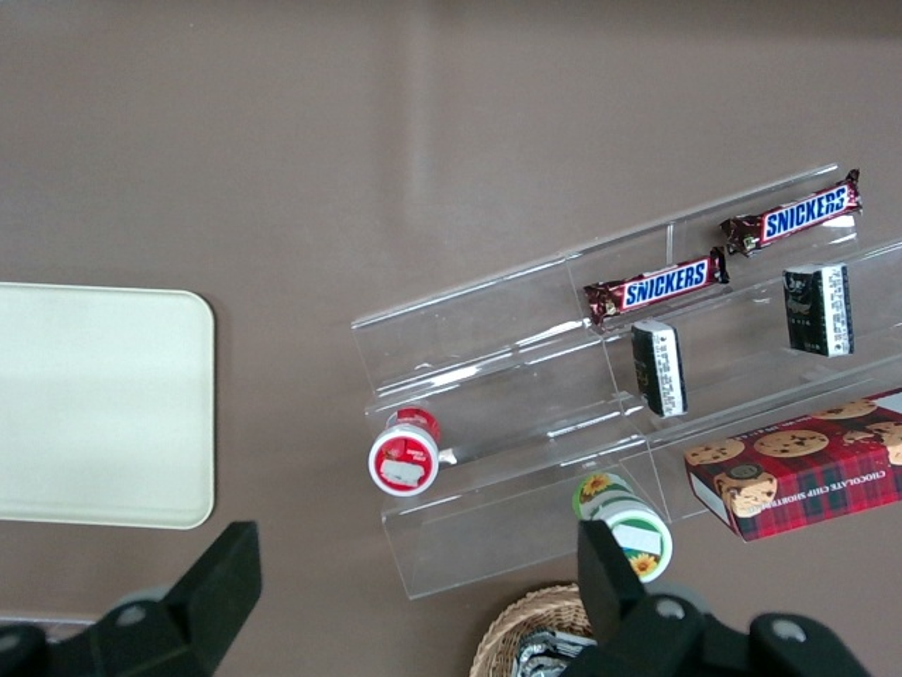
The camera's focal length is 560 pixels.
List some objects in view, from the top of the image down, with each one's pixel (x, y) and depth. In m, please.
- small black box: [816, 296]; 0.426 m
- small black box: [656, 344]; 0.435 m
- clear plastic tiered organizer: [529, 398]; 0.586 m
- white red bottle: [403, 459]; 0.432 m
- wicker basket: [557, 608]; 0.599 m

